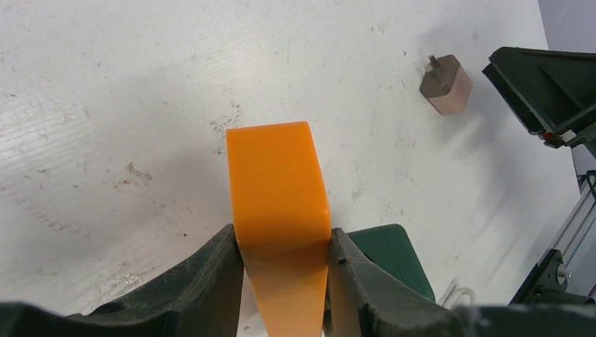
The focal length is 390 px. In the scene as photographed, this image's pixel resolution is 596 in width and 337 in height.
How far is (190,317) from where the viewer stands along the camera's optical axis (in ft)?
0.243

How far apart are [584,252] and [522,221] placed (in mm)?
227

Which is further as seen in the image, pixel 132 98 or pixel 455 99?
pixel 455 99

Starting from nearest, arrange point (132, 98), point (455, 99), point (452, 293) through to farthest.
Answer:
point (132, 98) → point (455, 99) → point (452, 293)

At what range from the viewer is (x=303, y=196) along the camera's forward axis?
125mm

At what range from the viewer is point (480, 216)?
1.465 feet

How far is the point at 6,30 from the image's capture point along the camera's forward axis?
196 mm

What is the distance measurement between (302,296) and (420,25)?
0.323m

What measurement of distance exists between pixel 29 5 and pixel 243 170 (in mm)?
162

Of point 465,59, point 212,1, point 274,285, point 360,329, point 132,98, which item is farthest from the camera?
point 465,59

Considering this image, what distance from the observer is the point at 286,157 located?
0.134 meters

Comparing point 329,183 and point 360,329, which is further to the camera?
point 329,183

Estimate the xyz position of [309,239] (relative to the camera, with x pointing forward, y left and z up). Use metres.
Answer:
(0.126, -0.004, -0.023)

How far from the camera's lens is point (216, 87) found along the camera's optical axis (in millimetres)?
261

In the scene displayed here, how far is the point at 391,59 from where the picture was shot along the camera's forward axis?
364mm

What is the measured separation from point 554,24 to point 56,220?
0.708 metres

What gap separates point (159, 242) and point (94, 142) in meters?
0.068

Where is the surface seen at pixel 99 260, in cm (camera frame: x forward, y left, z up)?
(21.4, 11.0, -5.2)

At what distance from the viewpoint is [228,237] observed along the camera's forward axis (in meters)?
0.126

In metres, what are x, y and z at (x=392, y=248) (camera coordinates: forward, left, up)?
(0.225, -0.055, -0.047)

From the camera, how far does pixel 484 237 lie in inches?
17.67

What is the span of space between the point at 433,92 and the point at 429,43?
0.055 m

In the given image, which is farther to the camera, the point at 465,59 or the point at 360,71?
the point at 465,59
